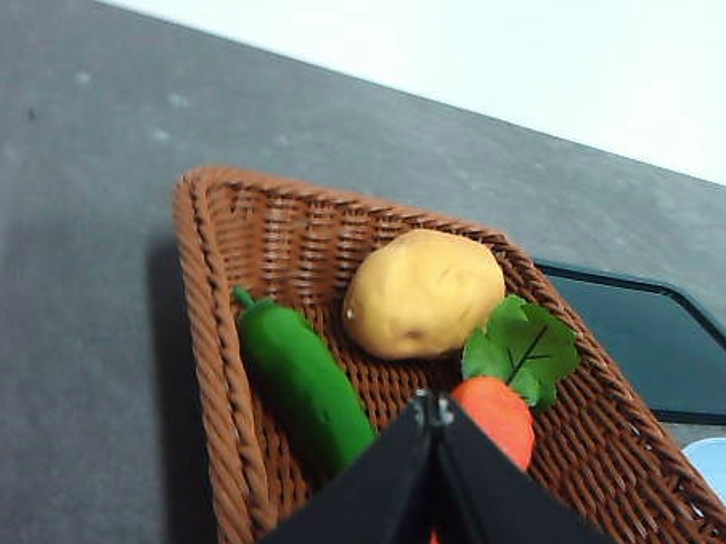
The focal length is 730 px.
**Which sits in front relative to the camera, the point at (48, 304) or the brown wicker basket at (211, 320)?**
The brown wicker basket at (211, 320) is in front.

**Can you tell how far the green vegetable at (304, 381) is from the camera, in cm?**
I'd say 28.4 cm.

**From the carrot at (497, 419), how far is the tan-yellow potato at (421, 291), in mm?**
That's roughly 70 mm.

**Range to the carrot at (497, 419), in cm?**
Approximately 28.9 cm.

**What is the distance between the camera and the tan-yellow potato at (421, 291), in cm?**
Somewhere near 32.9 cm.

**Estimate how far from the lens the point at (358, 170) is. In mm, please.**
Depth: 595 mm.

